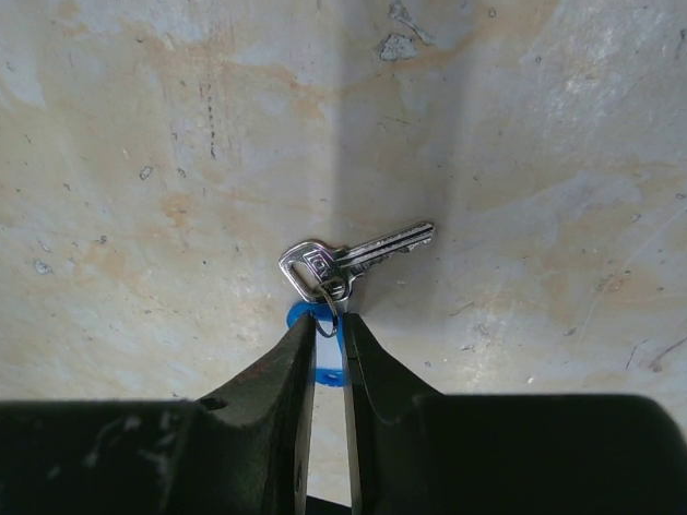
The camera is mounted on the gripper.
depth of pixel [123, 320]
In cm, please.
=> Approximately 18.9 centimeters.
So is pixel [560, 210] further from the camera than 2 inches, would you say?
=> Yes
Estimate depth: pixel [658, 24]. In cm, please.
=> Somewhere near 8.2 centimeters.
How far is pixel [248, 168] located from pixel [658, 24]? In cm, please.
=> Somewhere around 9.9 centimeters.
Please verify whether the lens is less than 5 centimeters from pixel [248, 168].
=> No
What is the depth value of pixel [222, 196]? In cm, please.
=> The depth is 13.3 centimeters.
